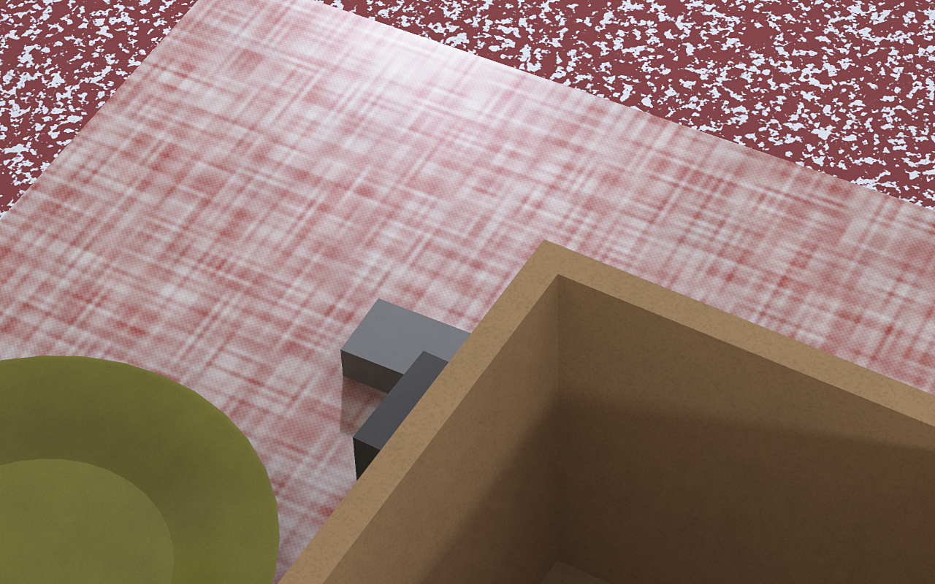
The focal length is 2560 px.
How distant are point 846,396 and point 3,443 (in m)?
0.380

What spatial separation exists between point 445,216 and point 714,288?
0.127 meters

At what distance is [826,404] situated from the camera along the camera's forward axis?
868 millimetres

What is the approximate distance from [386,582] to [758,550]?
0.159 m

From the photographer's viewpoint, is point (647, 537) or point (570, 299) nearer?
point (570, 299)

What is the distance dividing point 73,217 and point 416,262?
159 mm

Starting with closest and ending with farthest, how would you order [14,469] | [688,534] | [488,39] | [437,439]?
1. [437,439]
2. [688,534]
3. [14,469]
4. [488,39]

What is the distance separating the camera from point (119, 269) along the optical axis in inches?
44.80

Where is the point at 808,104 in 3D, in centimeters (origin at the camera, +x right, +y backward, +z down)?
(31.6, -237.7, -17.4)

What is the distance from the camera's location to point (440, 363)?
1.027 m

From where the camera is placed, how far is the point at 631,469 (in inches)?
37.50

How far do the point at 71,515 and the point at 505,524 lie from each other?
198 millimetres

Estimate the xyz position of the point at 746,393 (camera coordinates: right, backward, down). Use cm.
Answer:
(9.6, -88.7, 3.5)

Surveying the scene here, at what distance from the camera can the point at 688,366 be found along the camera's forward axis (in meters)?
0.893

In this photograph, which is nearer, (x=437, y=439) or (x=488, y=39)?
(x=437, y=439)

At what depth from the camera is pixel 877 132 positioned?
235.0cm

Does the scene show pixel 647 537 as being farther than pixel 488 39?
No

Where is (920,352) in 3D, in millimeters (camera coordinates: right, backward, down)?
(193, -1093, 26)

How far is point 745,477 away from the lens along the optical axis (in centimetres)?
91.9

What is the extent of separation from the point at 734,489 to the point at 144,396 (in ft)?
0.888

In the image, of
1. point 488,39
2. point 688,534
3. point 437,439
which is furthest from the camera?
point 488,39

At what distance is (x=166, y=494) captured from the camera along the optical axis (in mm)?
1043

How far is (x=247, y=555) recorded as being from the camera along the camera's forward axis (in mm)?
1009
